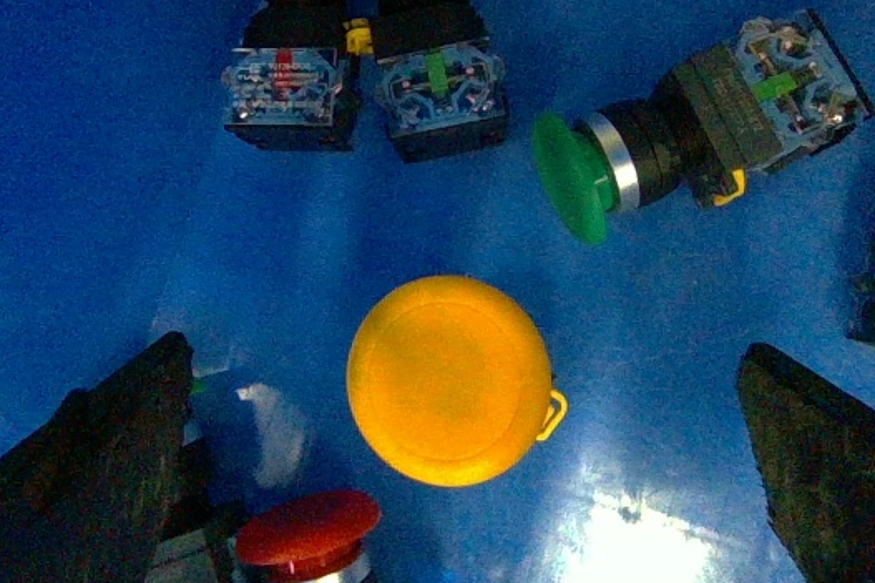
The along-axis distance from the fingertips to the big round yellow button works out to 13 millimeters.
